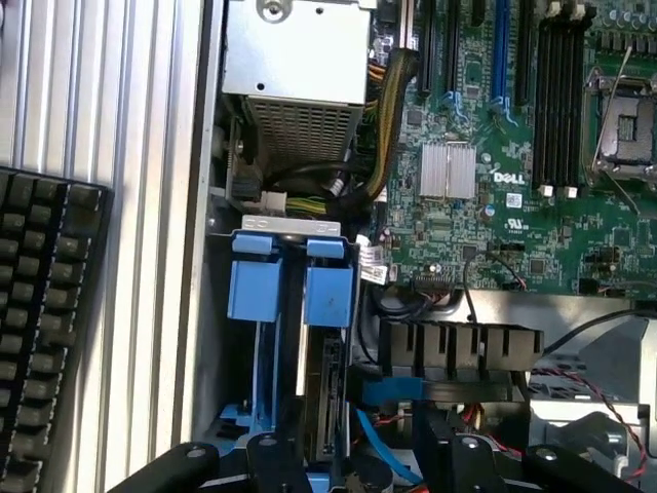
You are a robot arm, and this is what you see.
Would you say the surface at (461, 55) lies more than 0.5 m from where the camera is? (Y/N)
N
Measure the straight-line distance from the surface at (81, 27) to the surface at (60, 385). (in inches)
11.4 in
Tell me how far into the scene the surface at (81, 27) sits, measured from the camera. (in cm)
33.1 cm
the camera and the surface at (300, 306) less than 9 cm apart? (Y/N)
N
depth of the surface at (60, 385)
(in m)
0.303 m
